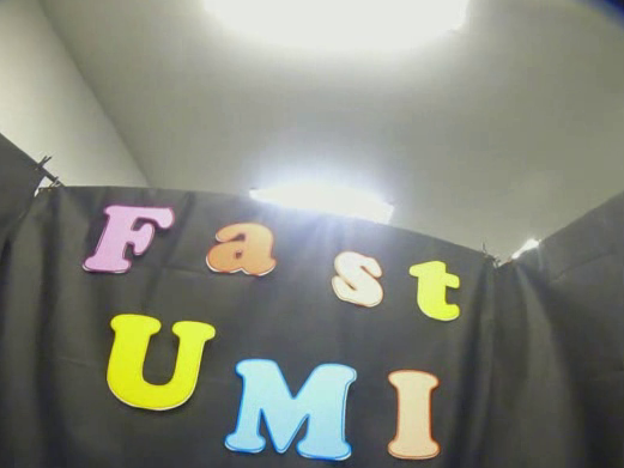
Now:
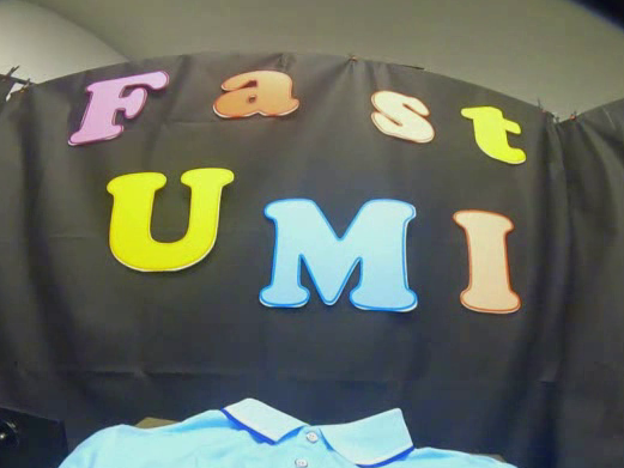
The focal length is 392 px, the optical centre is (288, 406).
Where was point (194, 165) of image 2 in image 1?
[185, 317]
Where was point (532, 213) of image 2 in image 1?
[458, 366]
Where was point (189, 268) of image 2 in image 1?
[171, 410]
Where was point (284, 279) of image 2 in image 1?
[246, 428]
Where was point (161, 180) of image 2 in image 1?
[156, 326]
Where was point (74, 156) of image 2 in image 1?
[86, 280]
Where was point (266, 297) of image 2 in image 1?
[230, 442]
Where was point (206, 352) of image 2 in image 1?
out of view
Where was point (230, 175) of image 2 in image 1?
[212, 331]
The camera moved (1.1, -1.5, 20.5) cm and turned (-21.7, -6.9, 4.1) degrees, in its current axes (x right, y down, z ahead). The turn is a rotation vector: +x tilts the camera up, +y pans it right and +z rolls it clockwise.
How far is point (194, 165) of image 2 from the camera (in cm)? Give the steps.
Match in image 1: (185, 317)
Lens distortion: too large to triangulate
Estimated depth ≈ 78.2 cm
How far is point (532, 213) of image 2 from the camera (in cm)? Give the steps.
Match in image 1: (458, 366)
Lens distortion: too large to triangulate
Estimated depth ≈ 74.9 cm
